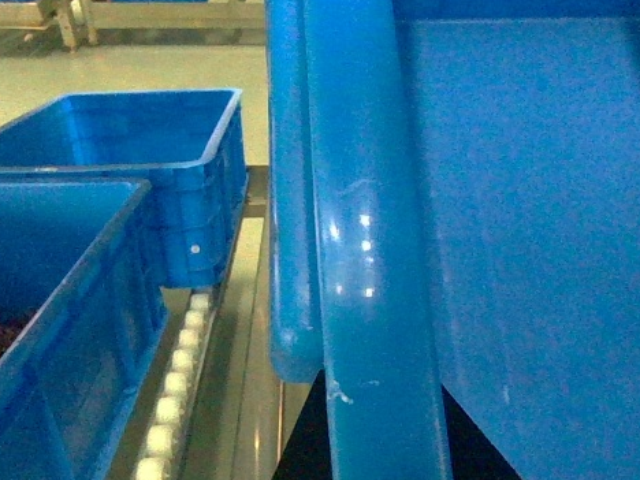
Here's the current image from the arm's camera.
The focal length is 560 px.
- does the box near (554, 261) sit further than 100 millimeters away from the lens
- Yes
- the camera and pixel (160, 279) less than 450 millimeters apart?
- No
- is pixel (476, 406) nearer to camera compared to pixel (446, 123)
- Yes
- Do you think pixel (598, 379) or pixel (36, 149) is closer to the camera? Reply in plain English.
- It looks like pixel (598, 379) is nearer.
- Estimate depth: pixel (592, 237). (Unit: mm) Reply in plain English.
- It's about 255 millimeters away.
